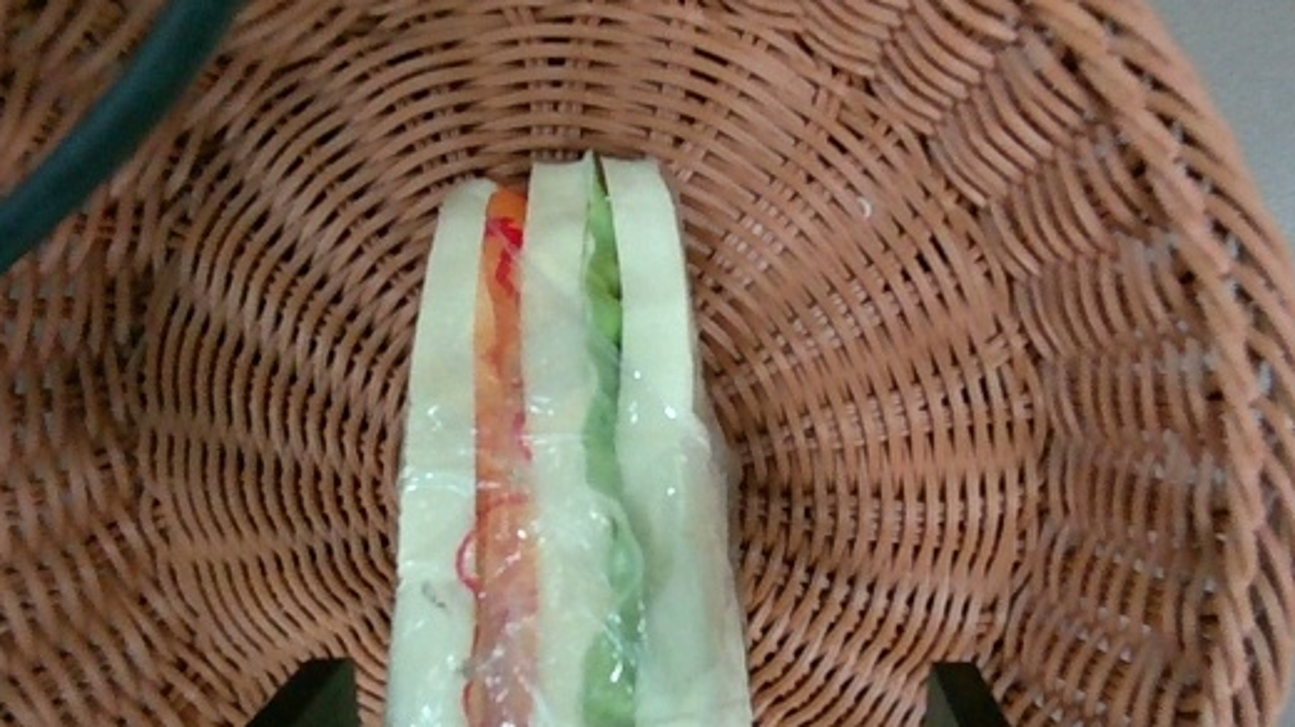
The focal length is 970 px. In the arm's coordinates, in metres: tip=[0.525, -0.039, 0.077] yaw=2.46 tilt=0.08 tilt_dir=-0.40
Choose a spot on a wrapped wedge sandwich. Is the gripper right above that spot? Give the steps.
Wrapped wedge sandwich: pixel (571, 603)
Where the gripper would land: (649, 675)
Gap right in the picture ≈ -0.010 m
Gap up in the picture ≈ 0.016 m
Picture right, in the arm's axes = (cos(yaw), sin(yaw)) = (cos(2.46), sin(2.46)) = (-0.777, 0.630)
Picture up, in the arm's axes = (-sin(yaw), cos(yaw)) = (-0.630, -0.777)
Move = gap right × picture right + gap up × picture up = -0.010 × (-0.777, 0.630) + 0.016 × (-0.630, -0.777) = (-0.002, -0.019) m
Goal = tip + move = (0.525, -0.039) + (-0.002, -0.019) = (0.523, -0.058) m
Distance to move = √((-0.002)² + (-0.019)²) = 0.019 m
Lined up (within 0.02 m)? 0.019 < 0.02, so yes
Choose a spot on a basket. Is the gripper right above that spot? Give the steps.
Basket: pixel (989, 379)
Where the gripper would land: (649, 675)
Gap right in the picture ≈ 0.068 m
Gap up in the picture ≈ 0.038 m
Picture right, in the arm's axes = (cos(yaw), sin(yaw)) = (cos(2.46), sin(2.46)) = (-0.777, 0.630)
Picture up, in the arm's axes = (-sin(yaw), cos(yaw)) = (-0.630, -0.777)
Move = gap right × picture right + gap up × picture up = 0.068 × (-0.777, 0.630) + 0.038 × (-0.630, -0.777) = (-0.077, 0.013) m
Goal = tip + move = (0.525, -0.039) + (-0.077, 0.013) = (0.448, -0.026) m
Distance to move = √((-0.077)² + 0.013²) = 0.078 m
Lined up (within 0.02 m)? 0.078 ≥ 0.02, so no
